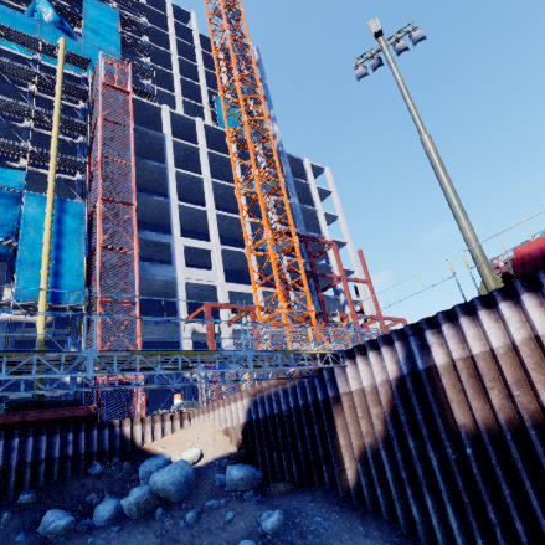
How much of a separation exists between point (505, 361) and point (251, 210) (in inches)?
1578

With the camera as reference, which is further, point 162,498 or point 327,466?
point 162,498

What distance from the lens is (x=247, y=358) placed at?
34.6 feet

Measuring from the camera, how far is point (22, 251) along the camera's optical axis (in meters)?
24.8

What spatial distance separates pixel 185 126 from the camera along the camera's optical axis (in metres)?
43.9

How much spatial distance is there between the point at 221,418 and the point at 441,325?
11.5m

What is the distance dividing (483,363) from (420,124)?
7840 mm

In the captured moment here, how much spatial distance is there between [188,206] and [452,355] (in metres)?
31.2

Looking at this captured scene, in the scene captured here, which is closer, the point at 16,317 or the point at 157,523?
the point at 157,523

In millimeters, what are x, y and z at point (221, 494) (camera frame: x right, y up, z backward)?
(-1754, -7524, -13659)

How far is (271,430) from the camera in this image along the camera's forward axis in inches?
601

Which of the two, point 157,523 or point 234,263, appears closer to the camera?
point 157,523

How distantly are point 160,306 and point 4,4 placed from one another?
36027mm

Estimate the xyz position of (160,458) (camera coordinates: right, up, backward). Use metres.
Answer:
(-4.63, -7.65, -16.47)

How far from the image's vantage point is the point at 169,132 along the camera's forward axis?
130 feet

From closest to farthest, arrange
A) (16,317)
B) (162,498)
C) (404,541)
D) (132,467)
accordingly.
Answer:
(404,541) → (162,498) → (132,467) → (16,317)

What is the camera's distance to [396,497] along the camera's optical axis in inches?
427

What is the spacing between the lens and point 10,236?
2471cm

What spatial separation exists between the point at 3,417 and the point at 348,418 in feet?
45.3

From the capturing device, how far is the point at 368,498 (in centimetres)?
1155

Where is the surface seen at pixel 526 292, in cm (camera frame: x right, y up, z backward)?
(560, -43, -892)

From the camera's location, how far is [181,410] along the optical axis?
21770 mm

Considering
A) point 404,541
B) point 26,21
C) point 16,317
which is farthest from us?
point 26,21
